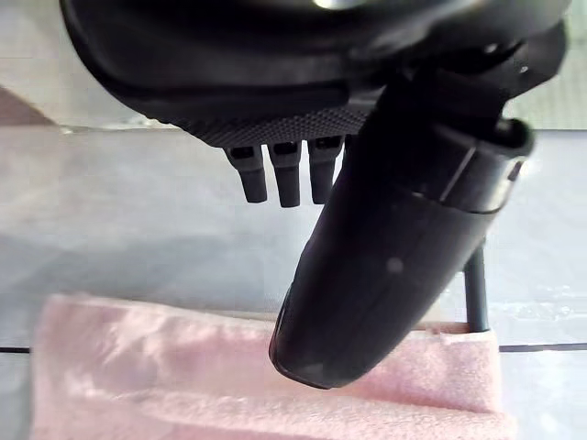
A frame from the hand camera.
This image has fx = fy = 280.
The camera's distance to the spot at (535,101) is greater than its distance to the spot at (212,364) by 8.0 cm.
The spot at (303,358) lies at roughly 6.9 cm from the camera.
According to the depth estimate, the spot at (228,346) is 21.9 cm from the camera.
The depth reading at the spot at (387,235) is 4.8 cm.
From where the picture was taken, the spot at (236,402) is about 21.1 cm away.
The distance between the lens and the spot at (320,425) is 20.5 cm.
